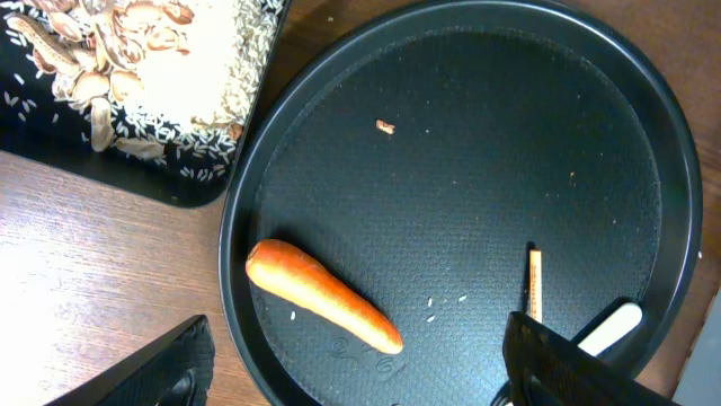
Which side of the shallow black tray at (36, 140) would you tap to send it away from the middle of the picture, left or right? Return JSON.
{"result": "right"}
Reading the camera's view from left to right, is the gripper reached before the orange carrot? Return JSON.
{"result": "no"}
